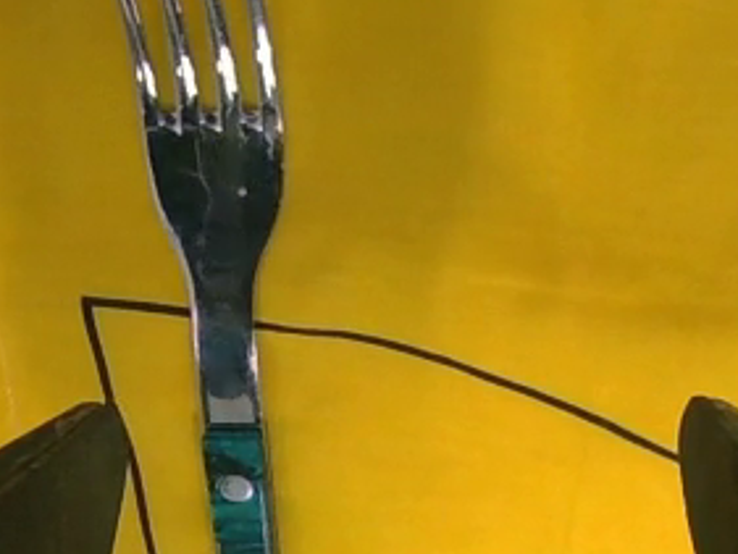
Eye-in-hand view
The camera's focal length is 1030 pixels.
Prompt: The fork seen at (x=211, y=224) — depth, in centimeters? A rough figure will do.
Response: It's 18 cm away.

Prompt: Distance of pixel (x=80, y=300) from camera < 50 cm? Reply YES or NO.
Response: YES

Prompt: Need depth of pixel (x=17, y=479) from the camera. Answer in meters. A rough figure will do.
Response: I'd say 0.11 m.

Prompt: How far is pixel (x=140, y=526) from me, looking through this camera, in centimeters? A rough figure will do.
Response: The camera is 22 cm from pixel (x=140, y=526).

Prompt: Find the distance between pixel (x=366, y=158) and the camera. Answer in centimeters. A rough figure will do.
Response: That's 18 cm.

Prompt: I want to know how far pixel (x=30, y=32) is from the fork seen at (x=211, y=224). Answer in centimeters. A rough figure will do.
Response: Around 4 cm.

